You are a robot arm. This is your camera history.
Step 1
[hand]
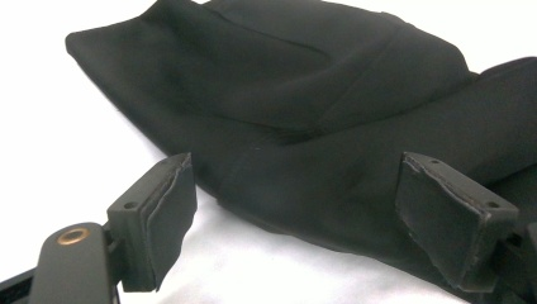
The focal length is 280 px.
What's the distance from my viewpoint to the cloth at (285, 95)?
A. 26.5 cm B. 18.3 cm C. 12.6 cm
B.
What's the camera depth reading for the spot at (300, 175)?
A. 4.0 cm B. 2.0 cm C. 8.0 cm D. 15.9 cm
D.
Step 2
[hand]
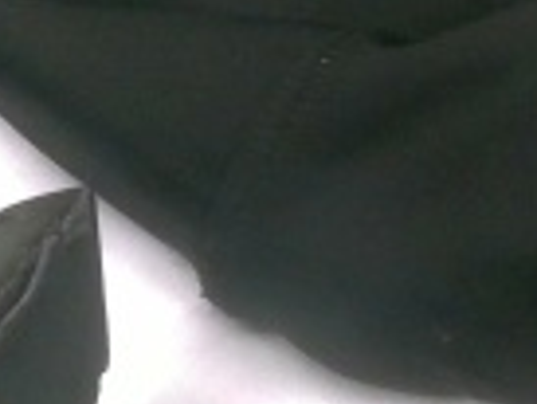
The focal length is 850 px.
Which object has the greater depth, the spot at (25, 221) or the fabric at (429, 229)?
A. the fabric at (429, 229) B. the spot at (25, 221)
A.
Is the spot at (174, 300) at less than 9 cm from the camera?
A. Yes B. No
B.
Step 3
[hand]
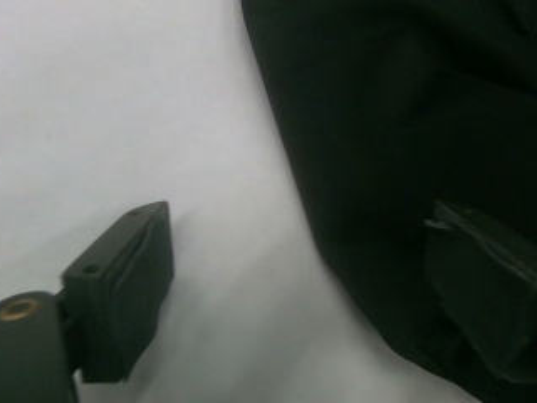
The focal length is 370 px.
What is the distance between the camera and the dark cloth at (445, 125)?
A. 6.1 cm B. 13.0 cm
B.
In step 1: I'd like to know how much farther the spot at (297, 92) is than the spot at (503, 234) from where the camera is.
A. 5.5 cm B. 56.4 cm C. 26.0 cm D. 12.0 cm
D.
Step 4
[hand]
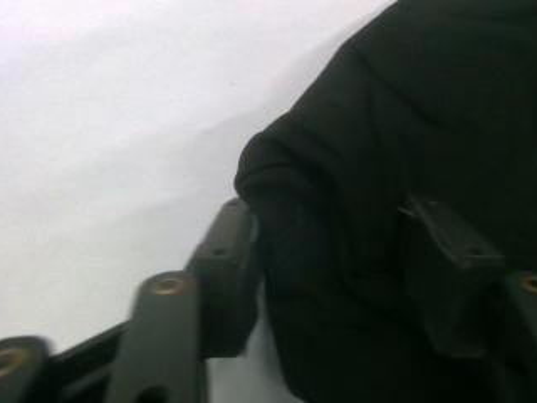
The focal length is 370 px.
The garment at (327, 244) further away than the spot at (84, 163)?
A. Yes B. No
B.
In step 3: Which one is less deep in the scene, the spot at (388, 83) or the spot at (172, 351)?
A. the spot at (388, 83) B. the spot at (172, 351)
B.
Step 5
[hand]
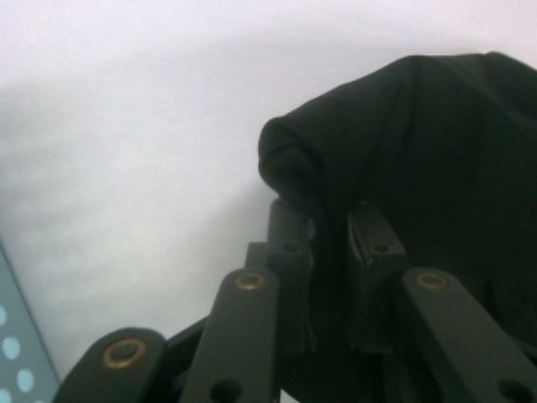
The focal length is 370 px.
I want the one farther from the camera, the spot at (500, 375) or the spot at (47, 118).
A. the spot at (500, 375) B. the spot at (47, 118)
B.
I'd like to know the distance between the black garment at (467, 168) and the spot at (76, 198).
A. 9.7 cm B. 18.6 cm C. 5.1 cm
B.
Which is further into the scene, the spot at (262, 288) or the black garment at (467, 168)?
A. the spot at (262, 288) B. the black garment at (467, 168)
B.
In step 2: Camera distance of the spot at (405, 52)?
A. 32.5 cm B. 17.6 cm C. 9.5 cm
B.
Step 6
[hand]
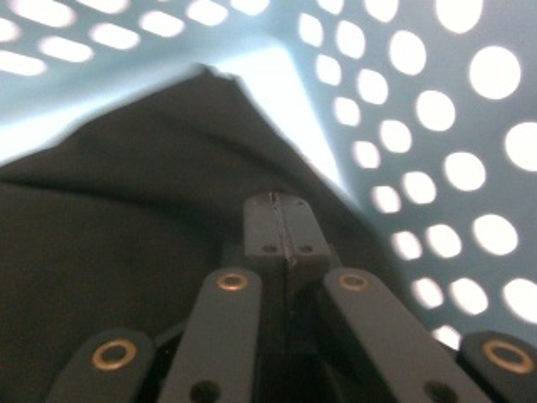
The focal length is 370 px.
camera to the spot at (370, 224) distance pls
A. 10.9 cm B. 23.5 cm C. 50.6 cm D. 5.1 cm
A.
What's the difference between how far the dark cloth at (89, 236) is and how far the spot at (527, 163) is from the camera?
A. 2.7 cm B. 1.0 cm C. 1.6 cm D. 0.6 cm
A.
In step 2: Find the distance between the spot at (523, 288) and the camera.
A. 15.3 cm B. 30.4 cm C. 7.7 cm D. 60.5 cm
A.
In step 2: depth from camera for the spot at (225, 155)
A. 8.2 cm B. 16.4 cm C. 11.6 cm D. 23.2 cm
B.
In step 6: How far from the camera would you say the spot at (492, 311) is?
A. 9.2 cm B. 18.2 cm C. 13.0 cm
A.
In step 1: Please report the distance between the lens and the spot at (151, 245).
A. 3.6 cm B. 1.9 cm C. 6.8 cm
C.
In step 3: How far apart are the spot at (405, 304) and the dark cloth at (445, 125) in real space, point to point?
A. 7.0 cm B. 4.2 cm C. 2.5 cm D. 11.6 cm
A.
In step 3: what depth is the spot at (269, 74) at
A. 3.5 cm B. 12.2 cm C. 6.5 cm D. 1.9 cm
B.
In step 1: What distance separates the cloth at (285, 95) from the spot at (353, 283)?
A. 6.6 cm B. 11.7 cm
B.
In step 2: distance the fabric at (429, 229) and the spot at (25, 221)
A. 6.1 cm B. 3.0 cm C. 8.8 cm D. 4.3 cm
C.
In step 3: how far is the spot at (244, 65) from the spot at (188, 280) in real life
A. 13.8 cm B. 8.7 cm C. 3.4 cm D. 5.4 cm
B.
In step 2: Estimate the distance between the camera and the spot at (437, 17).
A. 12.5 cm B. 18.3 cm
B.
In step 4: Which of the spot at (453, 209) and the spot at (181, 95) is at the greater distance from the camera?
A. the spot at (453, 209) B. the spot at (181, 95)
B.
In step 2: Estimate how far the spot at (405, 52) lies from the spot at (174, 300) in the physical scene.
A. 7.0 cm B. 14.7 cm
A.
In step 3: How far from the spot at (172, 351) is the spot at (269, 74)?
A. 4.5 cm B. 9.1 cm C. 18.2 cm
B.
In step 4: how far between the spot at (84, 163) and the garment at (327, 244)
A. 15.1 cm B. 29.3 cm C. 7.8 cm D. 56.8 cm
C.
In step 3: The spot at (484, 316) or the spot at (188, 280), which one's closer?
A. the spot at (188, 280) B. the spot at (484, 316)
B.
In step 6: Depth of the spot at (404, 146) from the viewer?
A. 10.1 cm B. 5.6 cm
A.
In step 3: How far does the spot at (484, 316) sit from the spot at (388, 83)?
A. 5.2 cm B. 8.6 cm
B.
